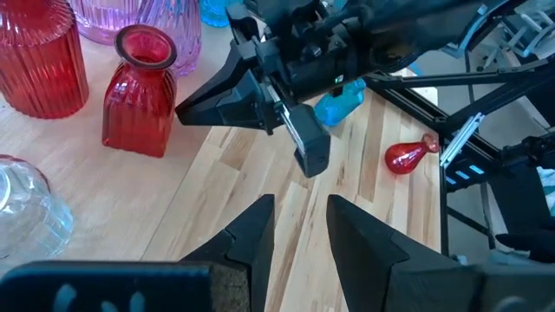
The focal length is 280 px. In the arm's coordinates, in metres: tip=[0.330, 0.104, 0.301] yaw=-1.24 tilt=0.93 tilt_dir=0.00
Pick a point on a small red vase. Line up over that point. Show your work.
Small red vase: at (138, 100)
Spot straight below the gripper: (192, 283)
Offset right in the picture ≈ -0.084 m
Offset up in the picture ≈ 0.100 m
Picture right, in the arm's axes = (cos(yaw), sin(yaw)) = (cos(-1.24), sin(-1.24)) = (0.325, -0.946)
Picture up, in the arm's axes = (-sin(yaw), cos(yaw)) = (0.946, 0.325)
Move = offset right × picture right + offset up × picture up = -0.084 × (0.325, -0.946) + 0.100 × (0.946, 0.325) = (0.067, 0.112) m
Target = tip + move = (0.330, 0.104) + (0.067, 0.112) = (0.397, 0.216) m
Distance to move = √(0.067² + 0.112²) = 0.131 m
Already lined up (within 0.02 m)? 0.131 ≥ 0.02, so no
